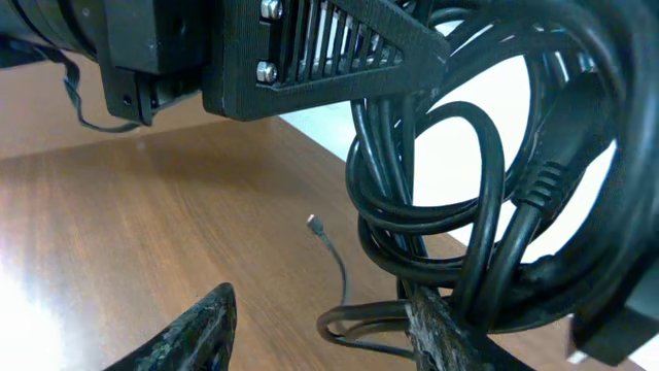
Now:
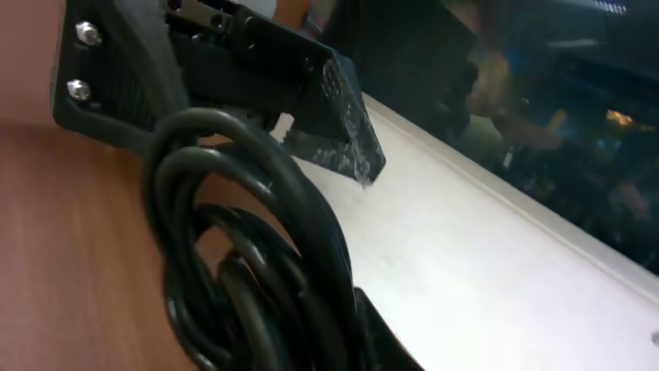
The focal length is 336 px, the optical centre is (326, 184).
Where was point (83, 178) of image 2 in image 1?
[122, 182]
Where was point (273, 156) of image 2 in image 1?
moved
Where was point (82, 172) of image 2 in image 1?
[120, 177]
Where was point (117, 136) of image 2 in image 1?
moved
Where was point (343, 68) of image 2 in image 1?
moved
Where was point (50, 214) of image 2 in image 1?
[101, 223]
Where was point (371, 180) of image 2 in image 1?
moved
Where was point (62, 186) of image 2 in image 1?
[105, 195]
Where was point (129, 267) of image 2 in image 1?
[181, 252]
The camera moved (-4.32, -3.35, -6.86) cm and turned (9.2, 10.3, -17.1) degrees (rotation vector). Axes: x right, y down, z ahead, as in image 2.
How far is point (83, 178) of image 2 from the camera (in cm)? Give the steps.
Same point in image 1: (122, 182)
Lens distortion: small
Corrected for the turn = (122, 182) rotated by (-9.2, -10.3, 17.1) degrees = (33, 161)
Shift in x = 33 - 83 = -50 px
Pixels from centre = 33 - 326 = -293 px
Depth = (focal length * move right - pixels from centre * move ahead) / shift = (336 * (-4.32) - (-293) * (-6.86)) / (-50) = (-1451.52 - 2009.98) / (-50) = -3461.5 / (-50) = 69.2 cm
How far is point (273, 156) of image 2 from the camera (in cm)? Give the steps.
Same point in image 1: it moved, so can't triangulate
Estimated depth: about 8.0 cm
